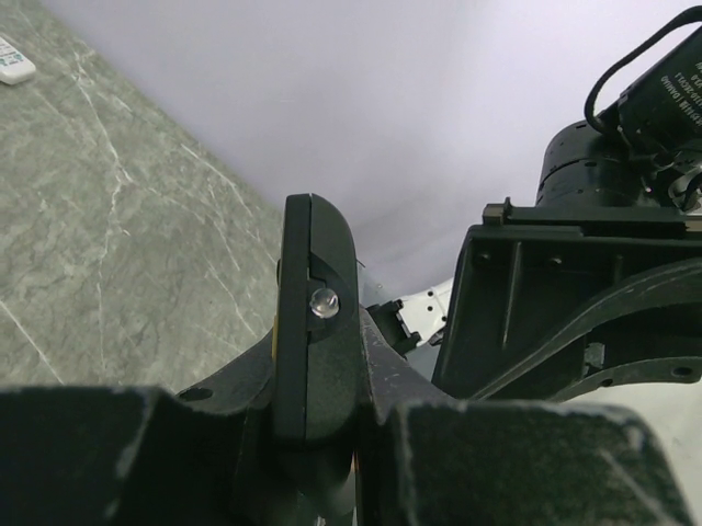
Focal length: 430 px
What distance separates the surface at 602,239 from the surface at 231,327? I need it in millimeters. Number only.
453
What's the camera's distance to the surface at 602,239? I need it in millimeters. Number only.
172
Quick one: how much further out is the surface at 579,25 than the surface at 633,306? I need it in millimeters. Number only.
444
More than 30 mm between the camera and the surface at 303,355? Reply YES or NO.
YES
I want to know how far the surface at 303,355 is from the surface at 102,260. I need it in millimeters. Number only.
467
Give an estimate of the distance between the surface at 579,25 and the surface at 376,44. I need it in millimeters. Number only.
290
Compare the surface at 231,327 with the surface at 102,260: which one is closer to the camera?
surface at 102,260
